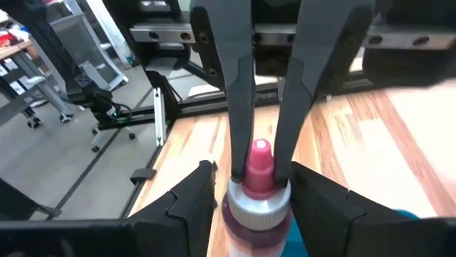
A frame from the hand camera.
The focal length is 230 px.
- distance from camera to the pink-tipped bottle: 9 centimetres
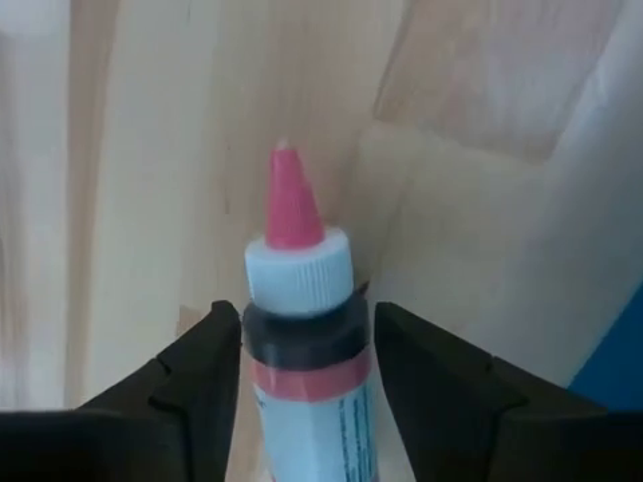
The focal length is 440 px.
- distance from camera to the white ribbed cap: 10 centimetres
